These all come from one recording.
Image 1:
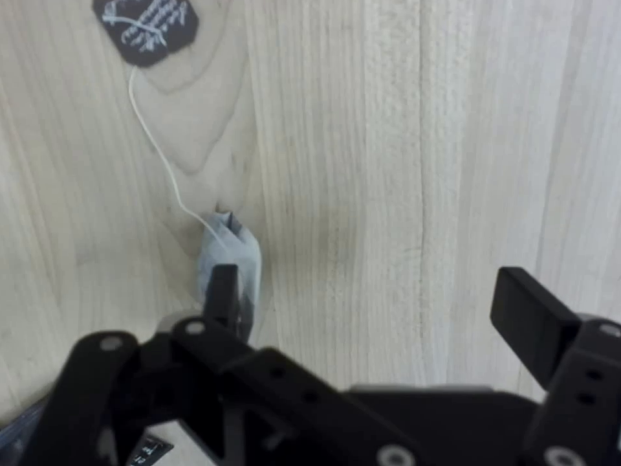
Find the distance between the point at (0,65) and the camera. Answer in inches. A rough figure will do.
6 inches
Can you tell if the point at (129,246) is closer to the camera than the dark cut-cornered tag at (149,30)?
no
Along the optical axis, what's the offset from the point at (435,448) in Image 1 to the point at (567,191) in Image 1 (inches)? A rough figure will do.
5 inches
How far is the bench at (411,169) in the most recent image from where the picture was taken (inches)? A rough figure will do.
8 inches
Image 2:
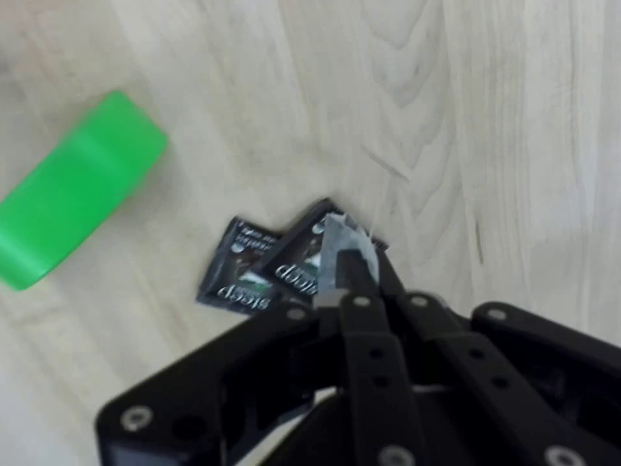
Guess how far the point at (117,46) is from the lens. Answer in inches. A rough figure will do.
10 inches
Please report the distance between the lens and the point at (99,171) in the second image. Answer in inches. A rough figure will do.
9 inches
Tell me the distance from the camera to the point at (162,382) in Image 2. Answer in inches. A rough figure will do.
4 inches
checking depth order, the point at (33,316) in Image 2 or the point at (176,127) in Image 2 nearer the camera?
the point at (176,127) in Image 2
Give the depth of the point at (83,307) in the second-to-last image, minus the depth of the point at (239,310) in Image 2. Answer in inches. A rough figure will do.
-6 inches
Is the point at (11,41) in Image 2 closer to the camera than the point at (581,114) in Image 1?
no
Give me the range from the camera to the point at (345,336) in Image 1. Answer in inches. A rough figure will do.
9 inches
